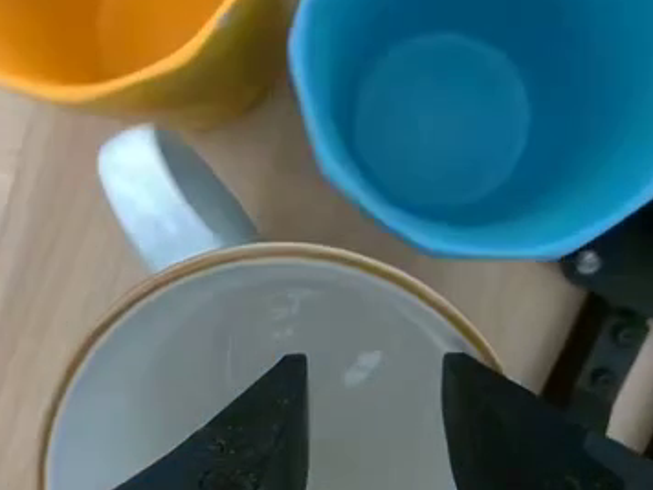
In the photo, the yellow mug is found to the left of the gripper.
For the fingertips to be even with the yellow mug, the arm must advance 14.5 cm.
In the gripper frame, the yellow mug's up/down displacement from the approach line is 6.5 cm up.
